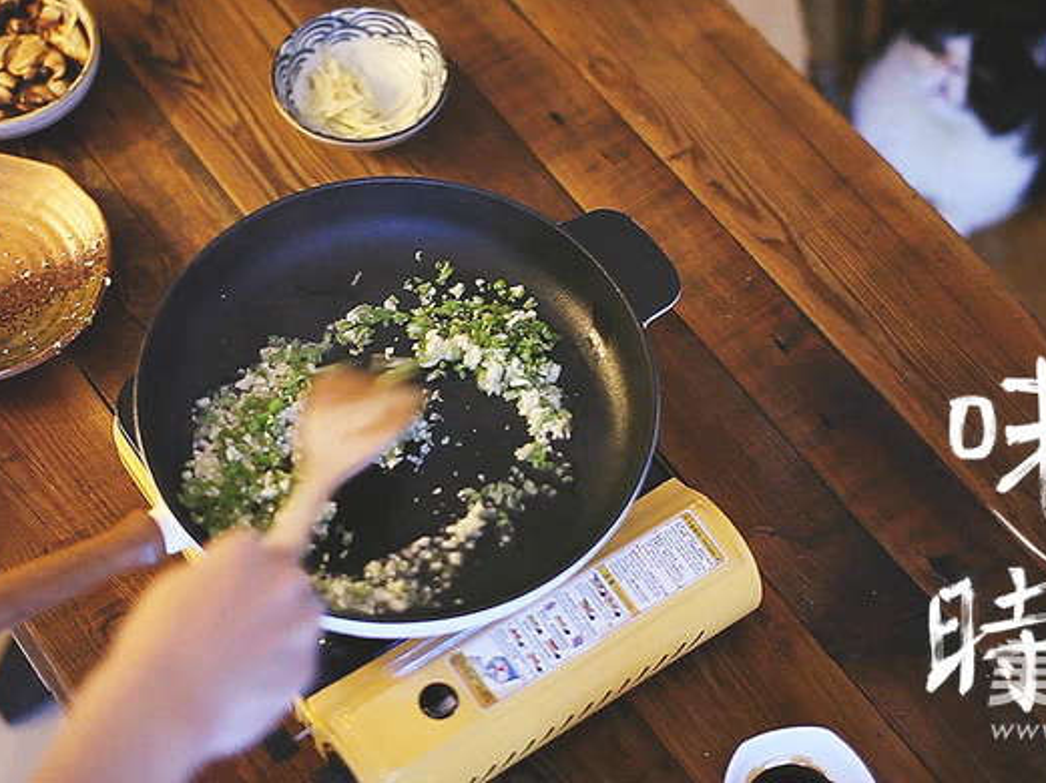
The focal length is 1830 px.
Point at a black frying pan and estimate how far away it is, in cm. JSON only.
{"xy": [376, 504], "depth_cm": 99.8}
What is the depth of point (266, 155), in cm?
115.6
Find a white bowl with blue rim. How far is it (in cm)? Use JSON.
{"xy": [360, 77], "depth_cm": 117.1}
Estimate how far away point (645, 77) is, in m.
1.19
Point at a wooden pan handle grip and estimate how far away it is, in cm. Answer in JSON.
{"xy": [13, 599], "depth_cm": 89.4}
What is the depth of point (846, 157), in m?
1.16
